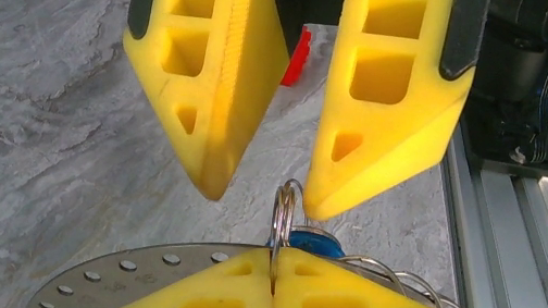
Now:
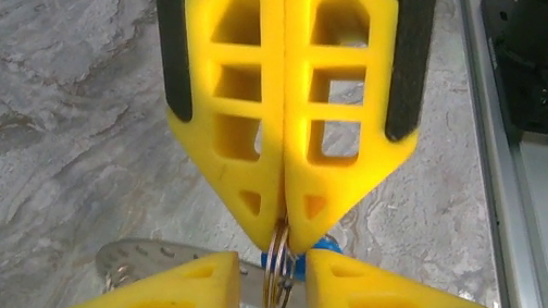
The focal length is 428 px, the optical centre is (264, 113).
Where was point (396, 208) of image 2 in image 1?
[360, 229]
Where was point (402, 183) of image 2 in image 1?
[367, 205]
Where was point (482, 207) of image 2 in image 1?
[443, 229]
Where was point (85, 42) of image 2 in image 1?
[62, 62]
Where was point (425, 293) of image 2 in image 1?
on the gripper
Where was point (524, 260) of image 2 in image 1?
[483, 281]
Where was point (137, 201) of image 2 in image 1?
[102, 215]
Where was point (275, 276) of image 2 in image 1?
moved
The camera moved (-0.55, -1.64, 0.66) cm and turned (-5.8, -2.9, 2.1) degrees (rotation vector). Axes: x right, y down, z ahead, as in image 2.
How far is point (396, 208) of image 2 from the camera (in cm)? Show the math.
Same point in image 1: (360, 229)
Lens distortion: small
Without the rotation = (360, 229) rotated by (5.8, 2.9, -2.1) degrees = (384, 181)
Parallax in y = 181 - 208 = -27 px
Pixels from centre = 181 - 113 = 68 px
Depth = (focal length * move down - pixels from centre * move ahead) / parallax = (428 * (-1.64) - 68 * 0.66) / (-27) = (-701.92 - 44.88) / (-27) = -746.8 / (-27) = 27.7 cm
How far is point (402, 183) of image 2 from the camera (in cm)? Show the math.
Same point in image 1: (367, 205)
Lens distortion: small
Without the rotation = (367, 205) rotated by (5.8, 2.9, -2.1) degrees = (391, 157)
Parallax in y = 157 - 183 = -26 px
Pixels from centre = 157 - 113 = 44 px
Depth = (focal length * move down - pixels from centre * move ahead) / parallax = (428 * (-1.64) - 44 * 0.66) / (-26) = (-701.92 - 29.04) / (-26) = -730.96 / (-26) = 28.1 cm
